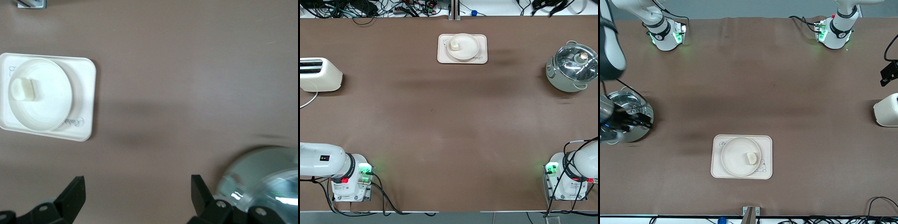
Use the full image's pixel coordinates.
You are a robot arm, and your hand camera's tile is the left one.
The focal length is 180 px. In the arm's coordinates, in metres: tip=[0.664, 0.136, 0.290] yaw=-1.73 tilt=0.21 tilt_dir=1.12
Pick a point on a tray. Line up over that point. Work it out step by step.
Tray: pixel (84, 102)
Going straight down, the gripper lands at: (168, 129)
Gap right in the picture ≈ -0.225 m
Gap up in the picture ≈ 0.070 m
Picture right, in the arm's axes = (cos(yaw), sin(yaw)) = (cos(-1.73), sin(-1.73)) = (-0.159, -0.987)
Picture up, in the arm's axes = (-sin(yaw), cos(yaw)) = (0.987, -0.159)
Move = gap right * picture right + gap up * picture up = -0.225 * (-0.159, -0.987) + 0.070 * (0.987, -0.159) = (0.105, 0.211) m
Goal = tip + move = (0.664, 0.136) + (0.105, 0.211) = (0.769, 0.347) m
Length of the move = sqrt(0.105^2 + 0.211^2) = 0.236 m
Lined up before moving (within 0.02 m)? 0.236 >= 0.02, so no
